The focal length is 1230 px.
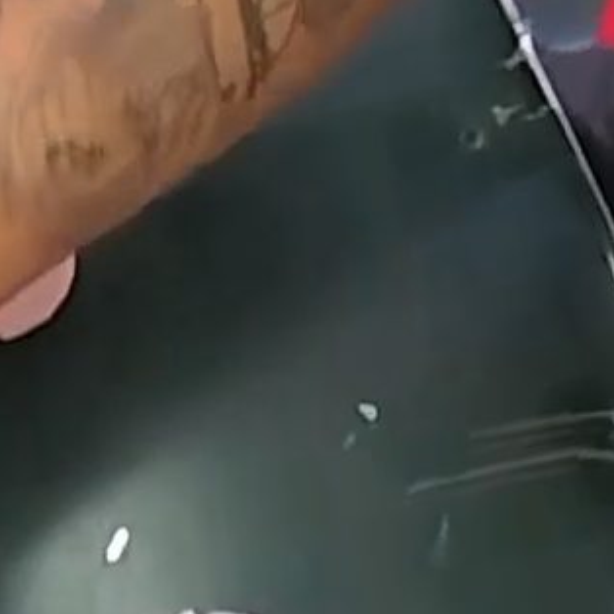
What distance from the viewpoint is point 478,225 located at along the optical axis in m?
0.435

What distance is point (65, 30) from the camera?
0.283 meters

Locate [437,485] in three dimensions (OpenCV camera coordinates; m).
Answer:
(0.039, 0.054, 0.379)

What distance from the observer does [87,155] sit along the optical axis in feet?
0.958

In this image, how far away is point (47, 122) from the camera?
284 millimetres

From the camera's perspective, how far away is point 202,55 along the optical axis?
30.0 centimetres

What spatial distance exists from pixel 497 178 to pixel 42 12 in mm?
191

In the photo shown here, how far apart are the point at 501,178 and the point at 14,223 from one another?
19.5 centimetres

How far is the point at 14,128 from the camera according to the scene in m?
0.280

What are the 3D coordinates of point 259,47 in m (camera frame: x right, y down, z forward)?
(-0.012, -0.065, 0.312)

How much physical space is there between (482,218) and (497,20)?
2.80 inches

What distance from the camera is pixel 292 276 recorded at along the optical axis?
1.472 ft

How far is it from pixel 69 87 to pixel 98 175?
24mm

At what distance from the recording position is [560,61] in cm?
54.4

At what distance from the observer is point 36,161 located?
28.4cm

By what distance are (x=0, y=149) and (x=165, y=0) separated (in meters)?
0.053

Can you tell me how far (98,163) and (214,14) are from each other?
4.5cm

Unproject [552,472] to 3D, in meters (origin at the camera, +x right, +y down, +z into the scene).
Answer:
(0.073, 0.050, 0.381)
